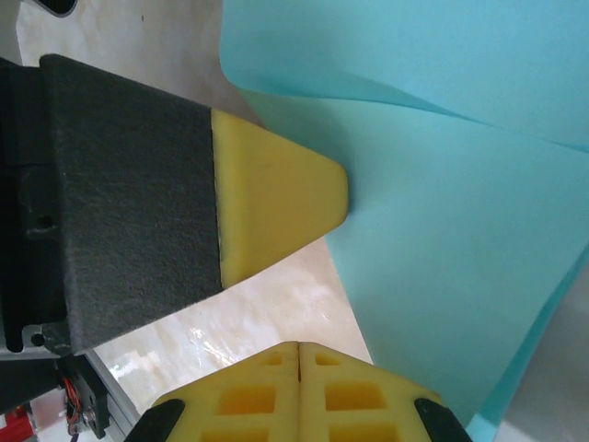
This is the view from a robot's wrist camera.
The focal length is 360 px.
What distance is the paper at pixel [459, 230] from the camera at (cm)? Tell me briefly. About 8.1 centimetres.
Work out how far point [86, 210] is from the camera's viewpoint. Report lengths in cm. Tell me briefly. Maybe 6.8 centimetres.
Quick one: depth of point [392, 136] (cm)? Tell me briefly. 8.7 centimetres from the camera.
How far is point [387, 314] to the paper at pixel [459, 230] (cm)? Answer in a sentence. It's about 3.2 centimetres.
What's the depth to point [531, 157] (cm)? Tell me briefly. About 6.9 centimetres.
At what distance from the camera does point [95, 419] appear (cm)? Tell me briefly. About 33.5 centimetres.
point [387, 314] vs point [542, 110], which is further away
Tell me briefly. Point [387, 314].
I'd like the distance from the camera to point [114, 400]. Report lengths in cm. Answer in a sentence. Its depth is about 31.2 centimetres.
